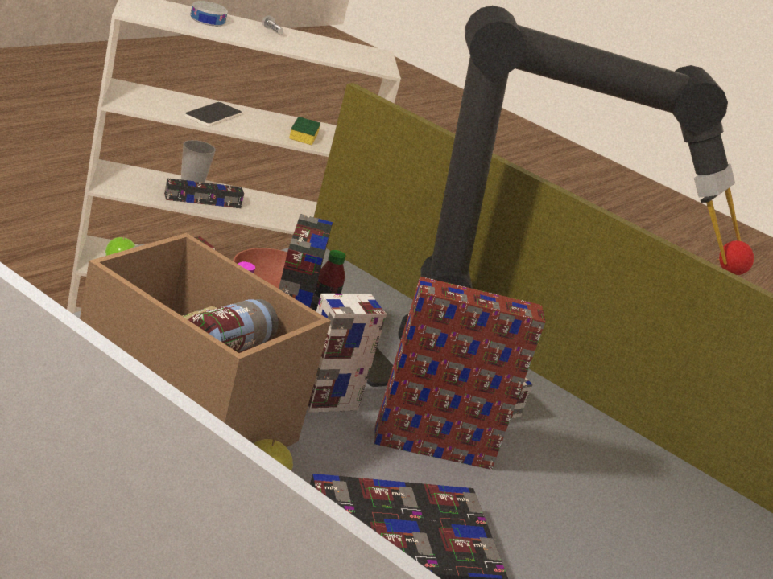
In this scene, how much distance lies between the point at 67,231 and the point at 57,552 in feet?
9.648

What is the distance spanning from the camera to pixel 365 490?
1.738 meters

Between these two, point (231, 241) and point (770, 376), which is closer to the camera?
point (770, 376)

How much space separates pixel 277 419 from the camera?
178.7cm

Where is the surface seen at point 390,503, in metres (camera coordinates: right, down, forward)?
(0.005, 0.305, 1.726)

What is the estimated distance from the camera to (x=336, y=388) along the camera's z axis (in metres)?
1.950

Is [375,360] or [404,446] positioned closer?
[404,446]

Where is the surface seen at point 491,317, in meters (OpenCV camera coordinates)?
(0.157, 0.042, 1.813)

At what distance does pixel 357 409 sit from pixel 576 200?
1.764 feet

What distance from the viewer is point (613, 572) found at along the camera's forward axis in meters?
1.786

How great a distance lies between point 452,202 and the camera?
2.096 m

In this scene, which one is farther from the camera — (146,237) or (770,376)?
(146,237)

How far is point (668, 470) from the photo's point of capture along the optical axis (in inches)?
81.78

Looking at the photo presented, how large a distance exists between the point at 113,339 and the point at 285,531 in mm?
701

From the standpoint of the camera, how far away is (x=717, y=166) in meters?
2.127

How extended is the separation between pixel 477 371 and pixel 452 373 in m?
0.038

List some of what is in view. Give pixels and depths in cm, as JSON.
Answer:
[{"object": "box", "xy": [346, 351], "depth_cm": 191.7}]

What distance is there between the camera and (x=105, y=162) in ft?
10.235
